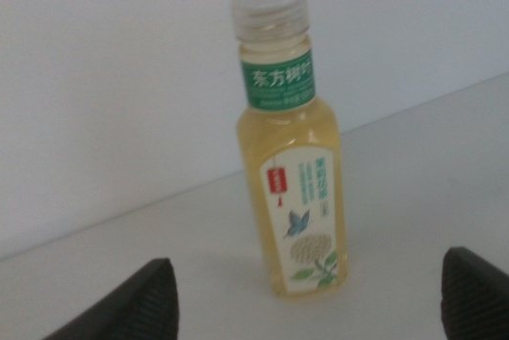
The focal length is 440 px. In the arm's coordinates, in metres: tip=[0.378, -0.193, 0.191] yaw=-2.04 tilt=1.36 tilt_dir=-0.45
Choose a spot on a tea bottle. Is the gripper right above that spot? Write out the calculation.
Tea bottle: at (293, 193)
Spot straight below the gripper: below the picture
Gap right in the picture ≈ -0.011 m
Gap up in the picture ≈ 0.133 m
Picture right, in the arm's axes = (cos(yaw), sin(yaw)) = (cos(-2.04), sin(-2.04)) = (-0.452, -0.892)
Picture up, in the arm's axes = (-sin(yaw), cos(yaw)) = (0.892, -0.452)
Move = gap right · picture right + gap up · picture up = -0.011 · (-0.452, -0.892) + 0.133 · (0.892, -0.452) = (0.124, -0.050) m
Target = tip + move = (0.378, -0.193) + (0.124, -0.050) = (0.502, -0.243) m
Length of the move = √(0.124² + (-0.050)²) = 0.134 m
Lined up (within 0.02 m)? 0.134 ≥ 0.02, so no
